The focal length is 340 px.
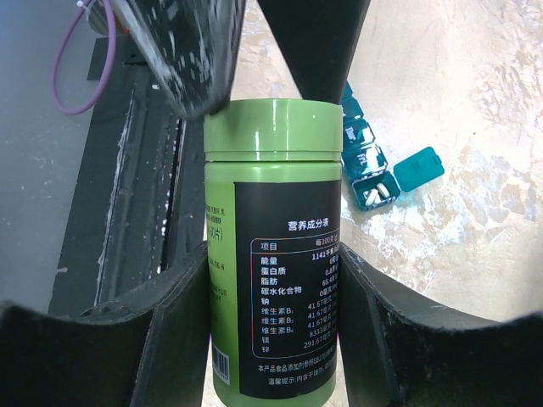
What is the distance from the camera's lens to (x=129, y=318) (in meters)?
0.06

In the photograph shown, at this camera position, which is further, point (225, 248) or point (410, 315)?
point (225, 248)

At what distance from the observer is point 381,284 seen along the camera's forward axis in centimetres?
9.5

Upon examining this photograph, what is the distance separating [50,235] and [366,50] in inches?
15.87

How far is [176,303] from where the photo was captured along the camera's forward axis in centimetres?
8.5

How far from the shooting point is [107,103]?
1.301 feet

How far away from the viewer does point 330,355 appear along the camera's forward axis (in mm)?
120

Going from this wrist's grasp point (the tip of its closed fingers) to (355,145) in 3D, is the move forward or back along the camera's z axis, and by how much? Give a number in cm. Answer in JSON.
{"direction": "forward", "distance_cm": 17.0}

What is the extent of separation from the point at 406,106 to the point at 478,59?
0.10 metres

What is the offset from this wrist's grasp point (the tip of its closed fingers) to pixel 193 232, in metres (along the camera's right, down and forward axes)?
(-0.086, 0.007, 0.194)

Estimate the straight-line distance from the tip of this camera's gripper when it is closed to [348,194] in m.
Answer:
0.20

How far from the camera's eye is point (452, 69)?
0.36 m

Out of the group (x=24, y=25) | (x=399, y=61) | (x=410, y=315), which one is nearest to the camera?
(x=410, y=315)

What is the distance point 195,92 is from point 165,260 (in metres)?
0.29

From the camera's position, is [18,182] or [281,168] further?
[18,182]

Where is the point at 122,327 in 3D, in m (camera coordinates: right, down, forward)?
(-0.027, 0.021, 0.057)

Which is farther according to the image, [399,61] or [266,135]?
[399,61]

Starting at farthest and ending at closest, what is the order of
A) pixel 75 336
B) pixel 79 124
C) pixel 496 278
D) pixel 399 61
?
pixel 79 124 → pixel 399 61 → pixel 496 278 → pixel 75 336

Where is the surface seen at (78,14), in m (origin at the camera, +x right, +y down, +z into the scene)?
(-0.270, -0.262, 0.446)

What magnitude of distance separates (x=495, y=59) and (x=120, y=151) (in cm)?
42.1

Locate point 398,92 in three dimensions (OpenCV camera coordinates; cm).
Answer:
(12.9, -12.4, 35.6)

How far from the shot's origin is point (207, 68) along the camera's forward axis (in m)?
0.07

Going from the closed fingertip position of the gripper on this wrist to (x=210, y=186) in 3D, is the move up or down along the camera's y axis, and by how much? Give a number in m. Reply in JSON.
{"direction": "up", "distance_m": 0.025}

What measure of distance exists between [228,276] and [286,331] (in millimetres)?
25

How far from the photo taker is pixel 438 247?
0.994 feet

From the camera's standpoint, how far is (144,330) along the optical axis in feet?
0.22

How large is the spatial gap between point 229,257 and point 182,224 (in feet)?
0.84
